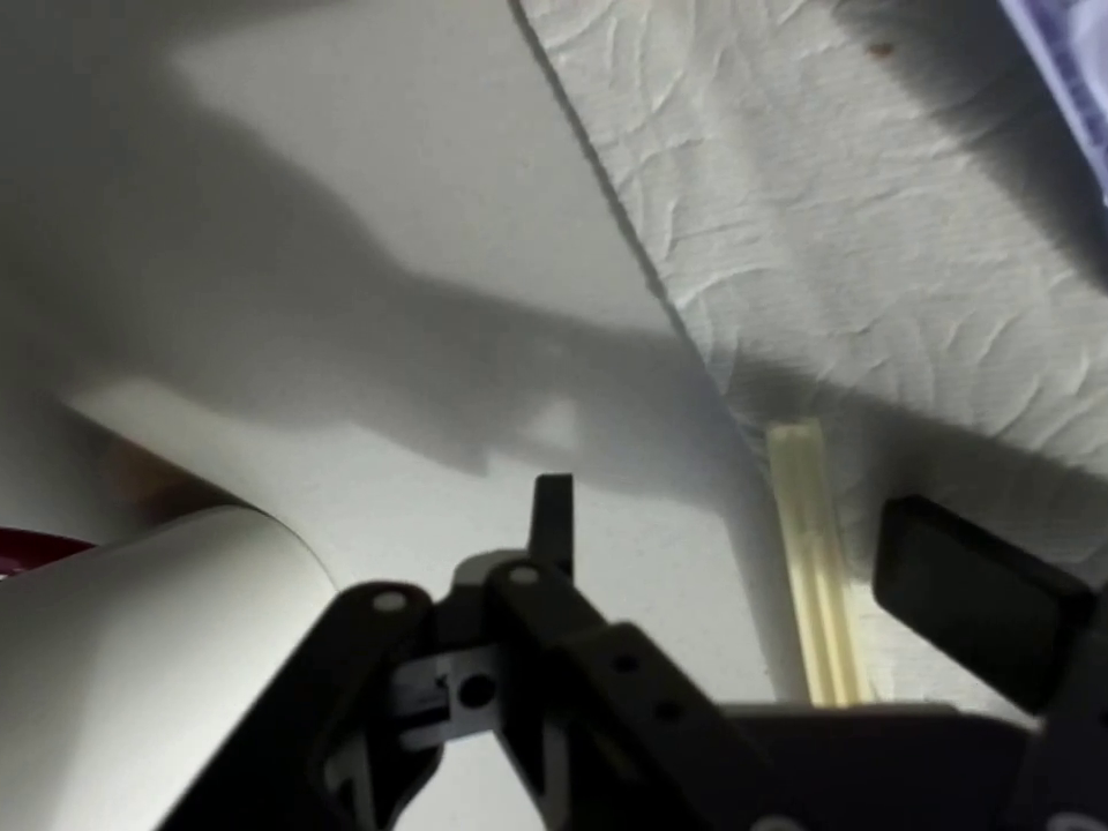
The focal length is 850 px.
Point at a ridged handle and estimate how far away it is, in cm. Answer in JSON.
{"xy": [820, 566], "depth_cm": 16.7}
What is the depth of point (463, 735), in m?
0.119
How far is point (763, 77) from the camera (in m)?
0.150
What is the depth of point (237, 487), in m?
0.246
